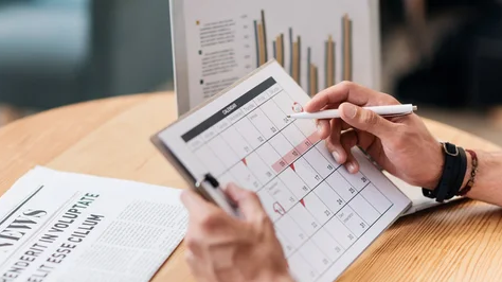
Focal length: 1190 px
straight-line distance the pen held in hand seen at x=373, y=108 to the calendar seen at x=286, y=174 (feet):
0.5
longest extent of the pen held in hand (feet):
0.5
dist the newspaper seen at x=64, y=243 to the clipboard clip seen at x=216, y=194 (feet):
0.6
